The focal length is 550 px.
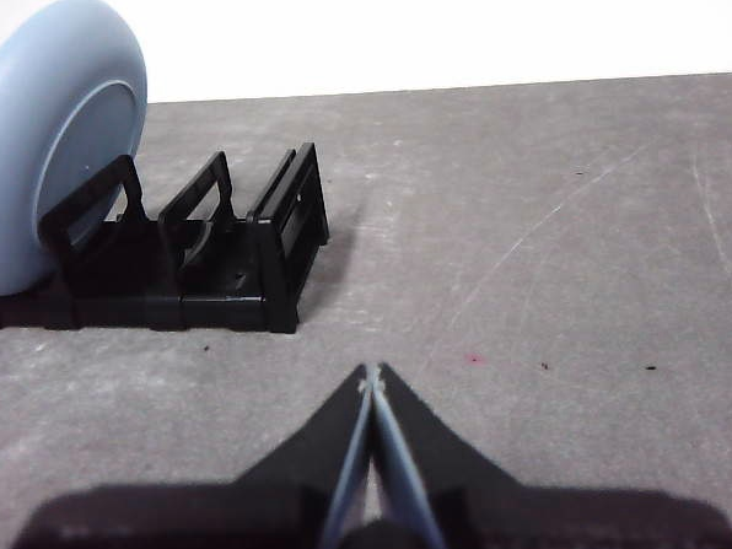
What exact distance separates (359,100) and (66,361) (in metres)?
0.515

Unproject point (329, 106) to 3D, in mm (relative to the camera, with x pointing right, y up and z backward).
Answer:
(-47, 220, -723)

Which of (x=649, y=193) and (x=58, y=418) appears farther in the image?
(x=649, y=193)

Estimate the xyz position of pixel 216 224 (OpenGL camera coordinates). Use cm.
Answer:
(-11.2, 3.8, -41.6)

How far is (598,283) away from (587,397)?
10.1 centimetres

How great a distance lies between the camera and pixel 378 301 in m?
0.360

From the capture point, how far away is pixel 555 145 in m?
0.543

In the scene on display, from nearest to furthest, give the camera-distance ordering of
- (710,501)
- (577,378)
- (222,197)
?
(710,501), (577,378), (222,197)

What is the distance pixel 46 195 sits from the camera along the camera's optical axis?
1.053 feet

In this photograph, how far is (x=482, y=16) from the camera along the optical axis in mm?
701

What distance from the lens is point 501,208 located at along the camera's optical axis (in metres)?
0.447

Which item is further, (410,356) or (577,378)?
(410,356)

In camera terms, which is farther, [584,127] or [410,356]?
[584,127]

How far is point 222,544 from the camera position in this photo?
5.3 centimetres

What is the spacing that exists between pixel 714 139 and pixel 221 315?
47.7cm

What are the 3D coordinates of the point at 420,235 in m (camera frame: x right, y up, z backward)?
(0.042, 0.030, -0.426)

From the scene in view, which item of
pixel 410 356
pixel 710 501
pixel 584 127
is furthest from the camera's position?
pixel 584 127

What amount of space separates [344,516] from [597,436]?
204 mm

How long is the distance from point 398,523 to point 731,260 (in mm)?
352

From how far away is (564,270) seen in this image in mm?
367

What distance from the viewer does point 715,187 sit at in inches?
17.38

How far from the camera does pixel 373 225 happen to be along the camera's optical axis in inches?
17.51

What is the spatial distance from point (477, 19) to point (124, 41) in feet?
1.625
